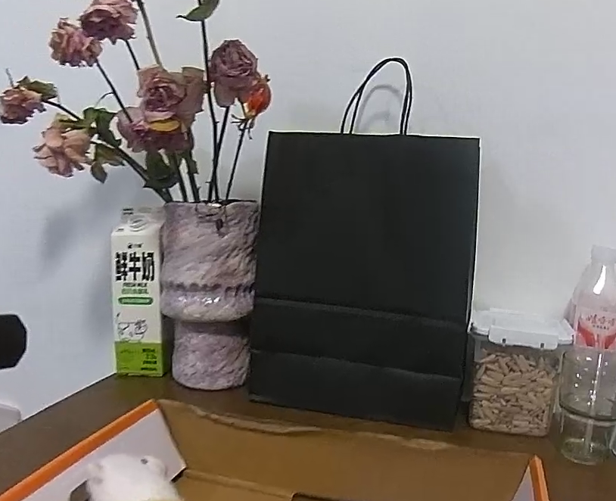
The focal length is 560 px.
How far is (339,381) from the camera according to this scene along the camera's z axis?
64.7cm

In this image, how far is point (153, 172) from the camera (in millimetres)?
701

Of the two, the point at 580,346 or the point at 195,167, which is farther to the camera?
the point at 195,167

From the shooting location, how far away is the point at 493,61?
67.3 cm

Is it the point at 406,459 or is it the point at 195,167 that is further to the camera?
the point at 195,167

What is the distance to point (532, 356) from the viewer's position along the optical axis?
1.892ft

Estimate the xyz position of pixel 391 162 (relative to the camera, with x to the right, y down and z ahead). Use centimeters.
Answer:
(9.1, -10.0, 62.1)

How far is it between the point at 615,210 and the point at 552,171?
0.094 m

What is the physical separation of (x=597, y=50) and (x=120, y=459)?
2.283 ft

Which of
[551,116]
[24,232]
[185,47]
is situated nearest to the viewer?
[551,116]

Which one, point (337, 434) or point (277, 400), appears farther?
point (277, 400)

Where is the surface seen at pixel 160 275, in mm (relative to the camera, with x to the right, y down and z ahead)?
(-200, 29, 750)

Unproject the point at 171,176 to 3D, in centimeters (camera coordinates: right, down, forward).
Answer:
(-17.2, -9.8, 70.3)

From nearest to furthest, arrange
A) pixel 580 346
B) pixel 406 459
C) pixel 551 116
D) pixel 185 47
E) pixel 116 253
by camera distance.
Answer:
pixel 406 459 → pixel 580 346 → pixel 551 116 → pixel 116 253 → pixel 185 47

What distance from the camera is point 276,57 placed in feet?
2.520

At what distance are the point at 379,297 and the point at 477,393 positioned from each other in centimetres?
15.7

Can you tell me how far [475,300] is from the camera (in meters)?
0.702

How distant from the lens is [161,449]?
460 millimetres

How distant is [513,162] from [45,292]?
798mm

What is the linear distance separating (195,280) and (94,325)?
1.065 ft

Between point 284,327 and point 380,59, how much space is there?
0.374 metres

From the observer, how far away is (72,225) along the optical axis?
91.2 cm

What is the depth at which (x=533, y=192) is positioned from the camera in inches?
26.34
